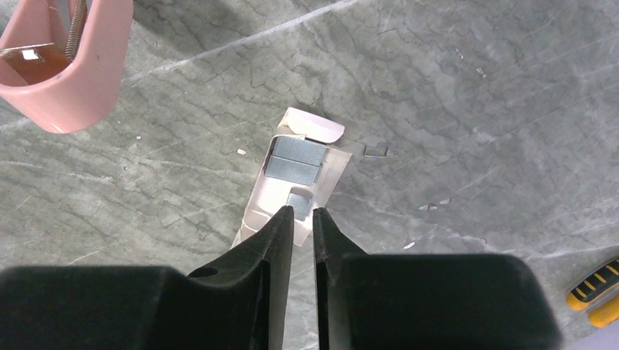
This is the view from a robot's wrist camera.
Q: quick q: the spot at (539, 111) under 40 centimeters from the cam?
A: yes
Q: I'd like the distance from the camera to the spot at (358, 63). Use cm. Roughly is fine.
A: Roughly 15 centimeters.
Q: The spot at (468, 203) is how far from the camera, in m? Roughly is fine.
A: Roughly 0.20 meters.
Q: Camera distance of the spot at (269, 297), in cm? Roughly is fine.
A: Close to 8 centimeters.
